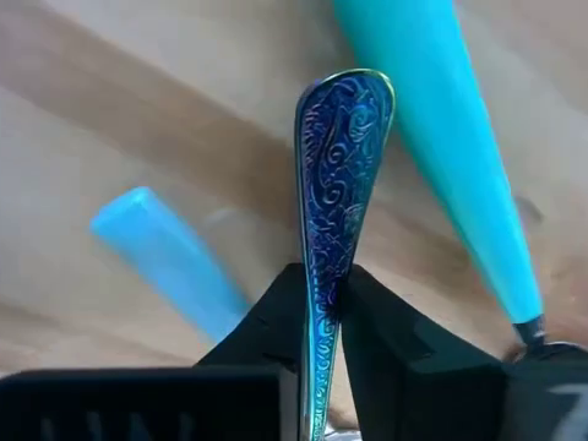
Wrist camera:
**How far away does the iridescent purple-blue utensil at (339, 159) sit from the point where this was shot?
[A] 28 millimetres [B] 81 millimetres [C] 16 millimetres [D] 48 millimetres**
B

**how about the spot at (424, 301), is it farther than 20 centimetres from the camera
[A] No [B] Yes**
A

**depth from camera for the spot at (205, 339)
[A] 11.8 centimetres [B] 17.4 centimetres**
A

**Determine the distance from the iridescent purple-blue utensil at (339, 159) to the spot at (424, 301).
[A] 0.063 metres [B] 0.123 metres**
A

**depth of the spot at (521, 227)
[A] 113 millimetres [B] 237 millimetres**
A

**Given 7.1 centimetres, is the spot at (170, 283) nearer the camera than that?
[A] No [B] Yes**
A

